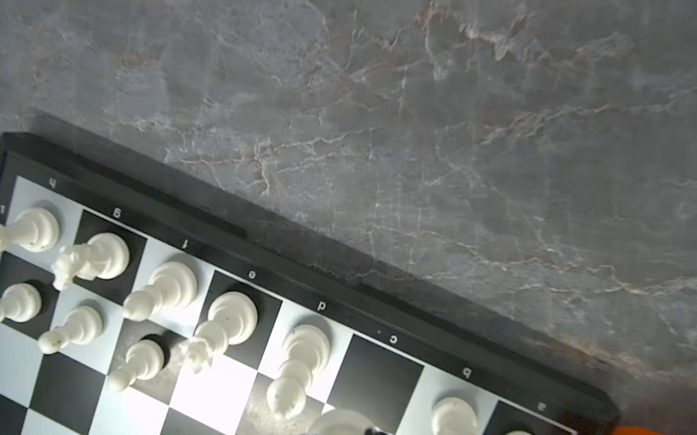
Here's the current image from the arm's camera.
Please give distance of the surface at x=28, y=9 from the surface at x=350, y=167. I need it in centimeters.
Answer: 16 centimeters.
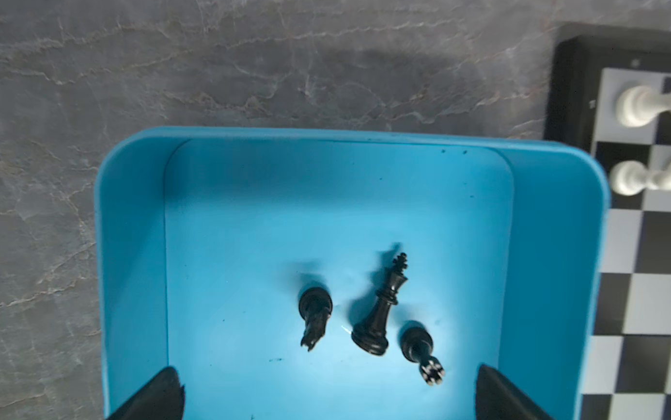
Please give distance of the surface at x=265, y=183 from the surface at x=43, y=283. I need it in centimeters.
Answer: 12 centimeters.
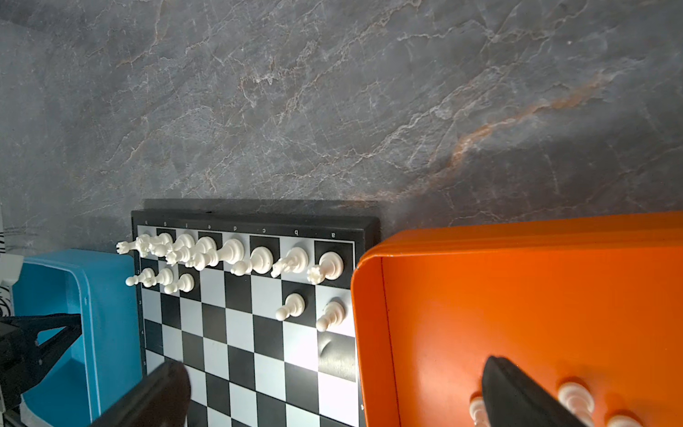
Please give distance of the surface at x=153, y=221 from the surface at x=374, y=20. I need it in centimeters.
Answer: 27 centimeters.
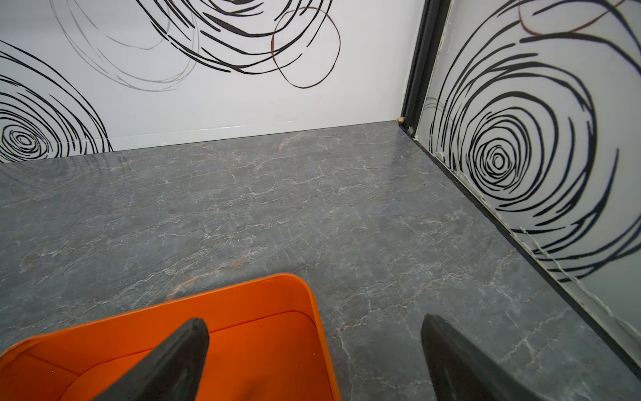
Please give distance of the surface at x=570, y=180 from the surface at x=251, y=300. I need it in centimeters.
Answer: 33 centimeters.
